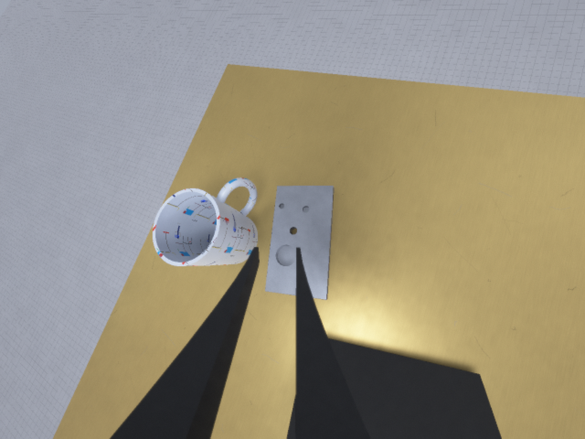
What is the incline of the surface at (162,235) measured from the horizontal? 89 deg
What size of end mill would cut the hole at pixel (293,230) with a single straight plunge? 0.4 in
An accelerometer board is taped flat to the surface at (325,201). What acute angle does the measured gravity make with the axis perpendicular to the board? 0 deg
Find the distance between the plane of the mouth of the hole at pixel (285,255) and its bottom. 0.4 in
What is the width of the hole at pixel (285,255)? 1.1 in
